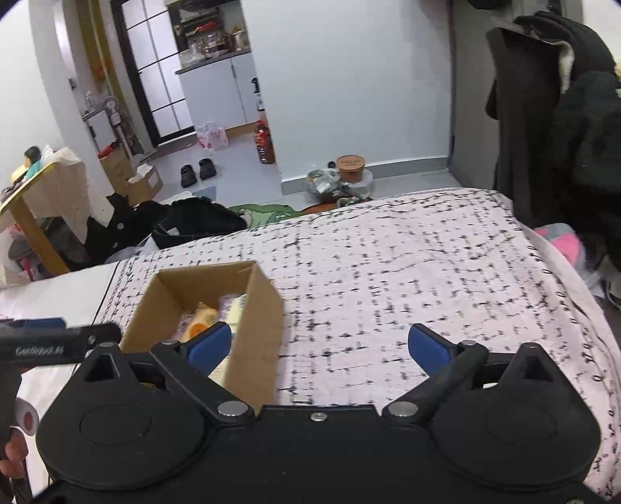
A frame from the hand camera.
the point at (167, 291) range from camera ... 35cm
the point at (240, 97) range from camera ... 219cm
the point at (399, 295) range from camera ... 36cm
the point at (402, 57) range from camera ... 109cm
